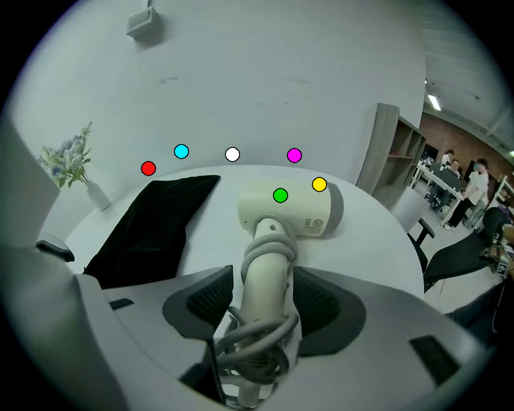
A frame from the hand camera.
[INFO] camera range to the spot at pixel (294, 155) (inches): 19.5
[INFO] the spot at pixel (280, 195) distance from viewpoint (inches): 5.0
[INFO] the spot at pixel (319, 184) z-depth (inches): 5.2
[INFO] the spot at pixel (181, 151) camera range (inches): 14.6
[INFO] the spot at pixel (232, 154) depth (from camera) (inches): 17.0
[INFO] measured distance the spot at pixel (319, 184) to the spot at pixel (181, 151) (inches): 18.1
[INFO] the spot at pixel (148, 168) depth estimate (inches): 14.4
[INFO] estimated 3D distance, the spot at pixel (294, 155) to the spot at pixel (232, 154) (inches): 10.4
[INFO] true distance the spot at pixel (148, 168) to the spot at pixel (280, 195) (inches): 20.9
